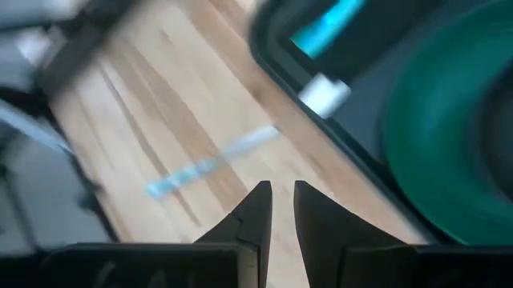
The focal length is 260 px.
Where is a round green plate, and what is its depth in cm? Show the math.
Location: (466, 55)
Edges: (448, 27), (448, 234)
Span in pixels = 234 - 27 = 207 px
Physical span ≈ 20.8 cm
Depth = focal length * physical span / span in pixels = 260 * 20.8 / 207 = 26.1 cm
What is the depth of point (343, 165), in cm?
31.9
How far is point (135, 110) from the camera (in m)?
0.432
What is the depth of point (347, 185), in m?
0.316
